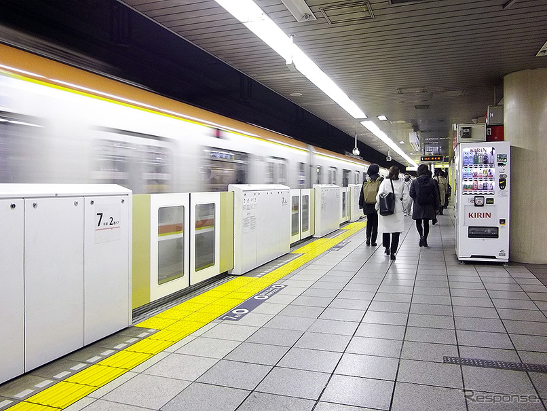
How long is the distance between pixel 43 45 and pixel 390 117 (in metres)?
9.03

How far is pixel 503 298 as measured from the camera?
4707 millimetres

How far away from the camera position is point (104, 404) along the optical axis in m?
2.47

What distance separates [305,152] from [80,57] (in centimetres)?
650

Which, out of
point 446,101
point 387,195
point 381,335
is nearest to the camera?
point 381,335

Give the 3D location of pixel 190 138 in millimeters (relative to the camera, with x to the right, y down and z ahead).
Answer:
(-986, -797, 5102)

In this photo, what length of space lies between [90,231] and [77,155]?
0.70 m

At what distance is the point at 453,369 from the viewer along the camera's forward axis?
290 cm

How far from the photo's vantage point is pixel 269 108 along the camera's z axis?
9.25 m

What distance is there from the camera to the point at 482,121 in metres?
10.9

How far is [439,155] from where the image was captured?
2241 cm

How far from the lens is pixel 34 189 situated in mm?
2908

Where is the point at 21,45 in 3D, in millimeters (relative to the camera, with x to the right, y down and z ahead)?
(-1900, -1207, 3240)

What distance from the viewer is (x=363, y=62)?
6270 millimetres

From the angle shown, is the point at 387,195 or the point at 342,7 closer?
the point at 342,7

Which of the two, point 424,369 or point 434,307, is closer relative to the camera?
point 424,369

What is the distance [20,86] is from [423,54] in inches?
193

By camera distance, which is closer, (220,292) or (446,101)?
(220,292)

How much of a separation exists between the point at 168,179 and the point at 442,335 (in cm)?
312

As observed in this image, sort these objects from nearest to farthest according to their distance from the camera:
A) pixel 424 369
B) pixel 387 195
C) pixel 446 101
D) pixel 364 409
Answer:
pixel 364 409 → pixel 424 369 → pixel 387 195 → pixel 446 101

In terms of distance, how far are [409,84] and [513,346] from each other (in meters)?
5.45

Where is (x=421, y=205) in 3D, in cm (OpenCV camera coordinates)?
(289, 0, 841)

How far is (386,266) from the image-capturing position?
6.58 metres
